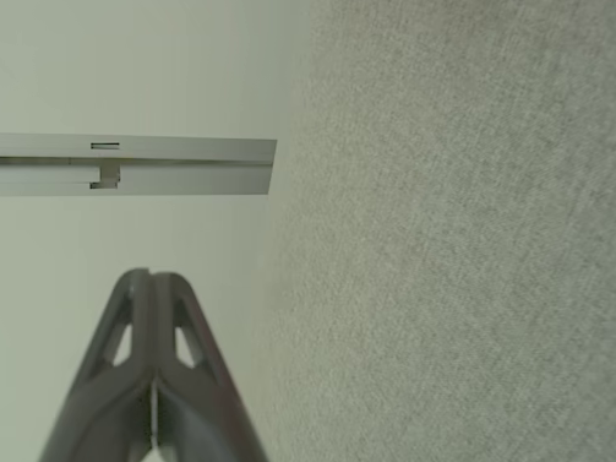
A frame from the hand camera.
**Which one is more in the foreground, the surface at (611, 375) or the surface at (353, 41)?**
surface at (611, 375)

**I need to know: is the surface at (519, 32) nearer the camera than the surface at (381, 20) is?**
yes

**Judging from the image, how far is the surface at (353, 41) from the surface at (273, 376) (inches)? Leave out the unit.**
9.0

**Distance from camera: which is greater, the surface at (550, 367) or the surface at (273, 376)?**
surface at (273, 376)

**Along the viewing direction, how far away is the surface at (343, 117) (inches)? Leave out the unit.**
12.5

